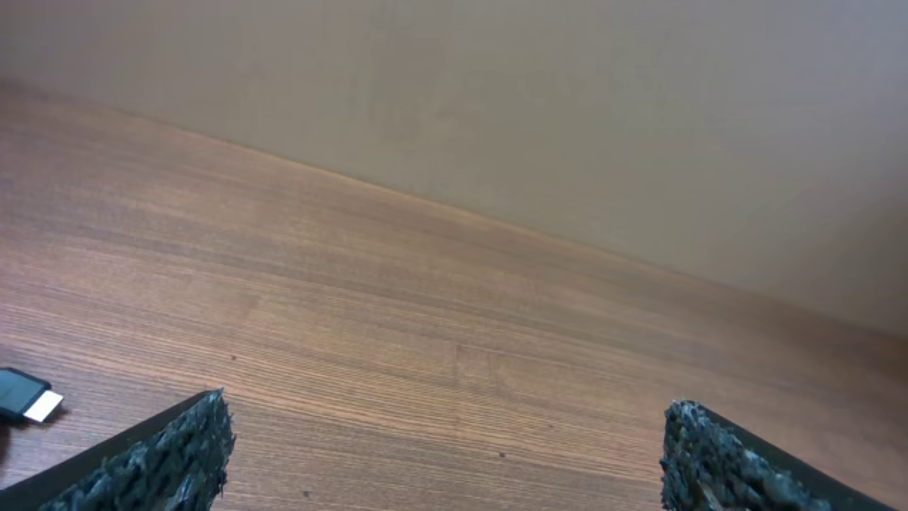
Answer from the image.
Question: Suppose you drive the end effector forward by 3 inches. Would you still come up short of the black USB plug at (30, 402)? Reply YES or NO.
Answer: YES

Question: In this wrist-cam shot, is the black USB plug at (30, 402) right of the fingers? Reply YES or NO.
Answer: NO

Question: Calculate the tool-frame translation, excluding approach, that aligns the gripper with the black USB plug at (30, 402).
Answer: 8.5 inches left / 3.8 inches down

